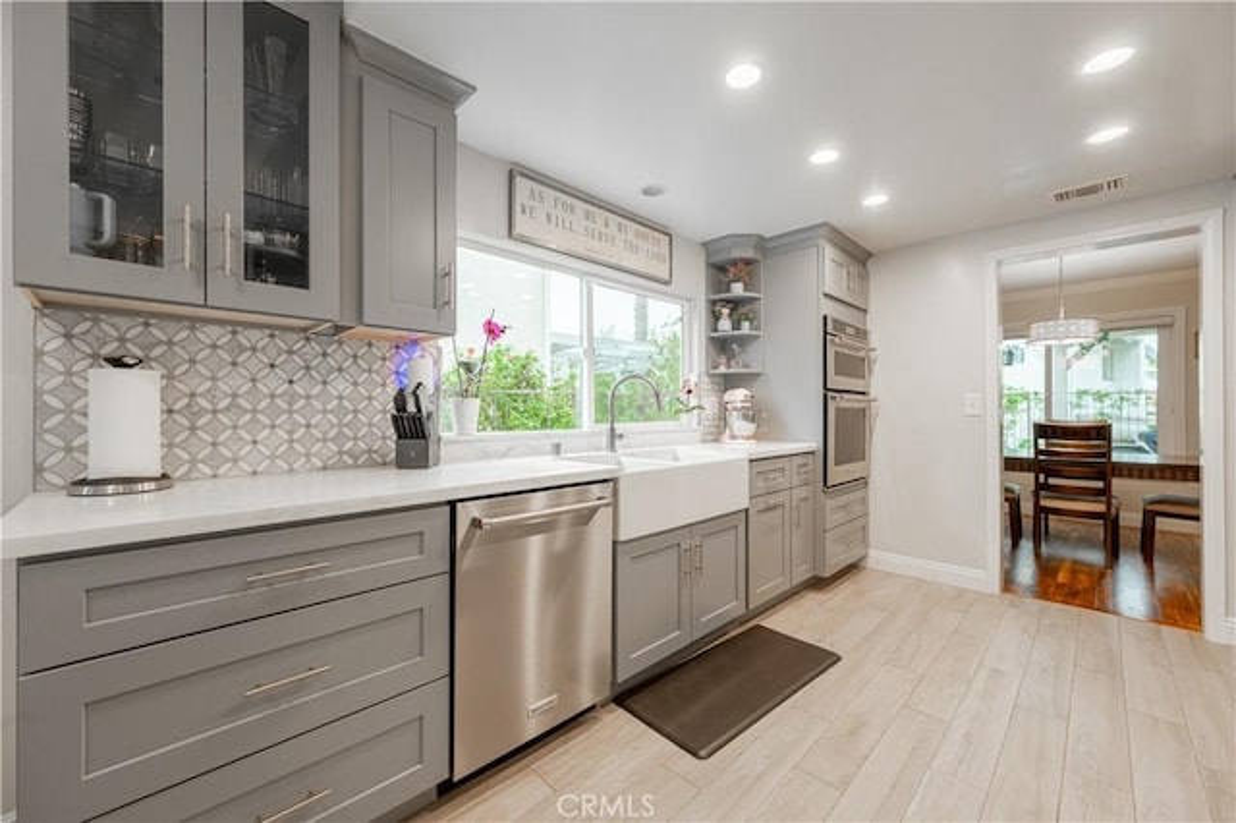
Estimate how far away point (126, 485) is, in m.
1.240
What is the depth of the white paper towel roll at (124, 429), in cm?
127.4
